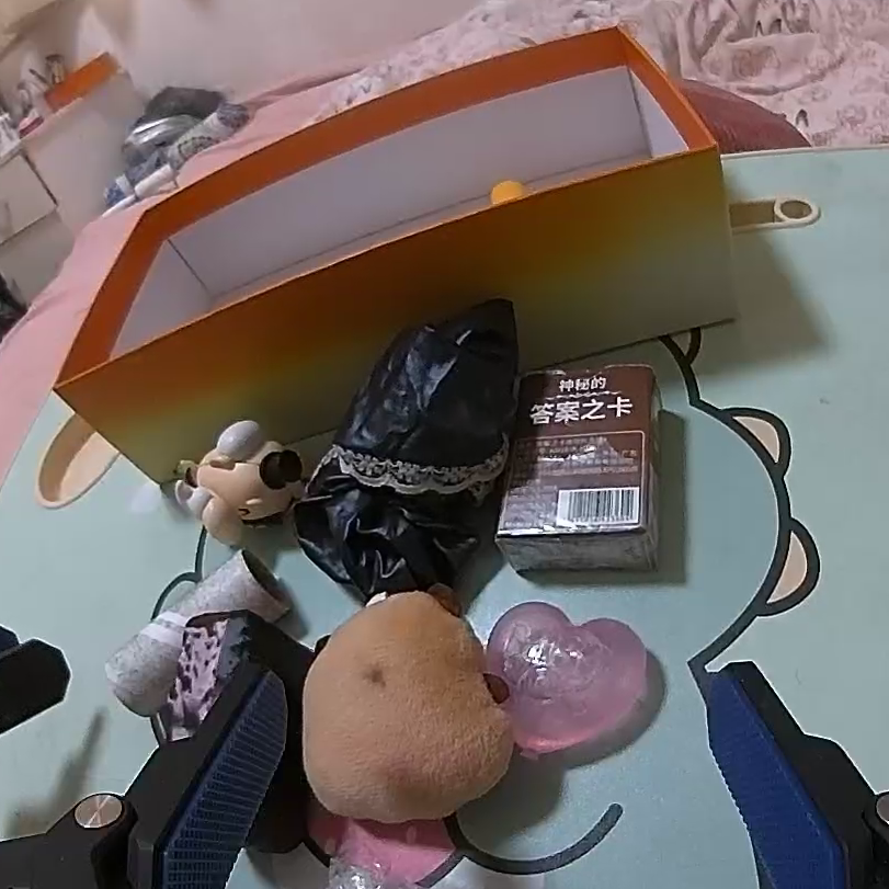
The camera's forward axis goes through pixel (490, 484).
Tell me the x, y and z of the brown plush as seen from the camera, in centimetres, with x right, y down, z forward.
(-1.8, 4.7, 13.7)
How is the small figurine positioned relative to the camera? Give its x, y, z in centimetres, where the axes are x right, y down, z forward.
(-8.0, -0.4, 20.4)
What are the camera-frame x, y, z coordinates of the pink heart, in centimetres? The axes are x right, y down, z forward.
(1.8, 4.3, 15.2)
